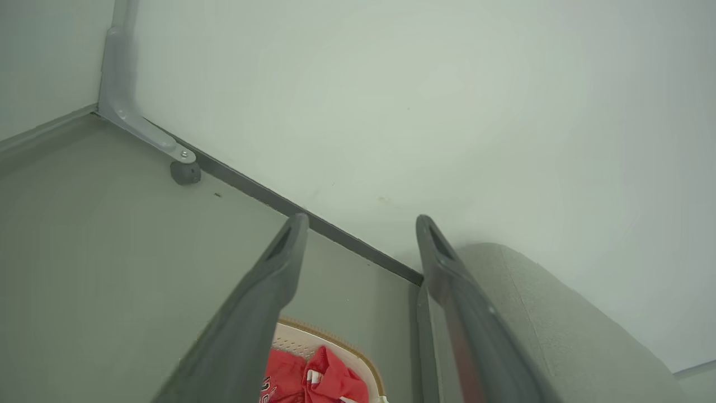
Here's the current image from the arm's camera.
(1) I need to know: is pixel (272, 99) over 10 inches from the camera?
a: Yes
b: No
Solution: a
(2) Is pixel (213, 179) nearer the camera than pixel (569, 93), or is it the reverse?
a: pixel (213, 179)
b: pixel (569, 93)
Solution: b
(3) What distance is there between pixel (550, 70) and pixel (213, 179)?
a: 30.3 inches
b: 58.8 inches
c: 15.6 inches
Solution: a
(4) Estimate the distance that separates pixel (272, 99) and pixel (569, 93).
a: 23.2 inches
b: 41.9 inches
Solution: a
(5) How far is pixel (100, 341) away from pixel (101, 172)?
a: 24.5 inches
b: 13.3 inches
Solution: b
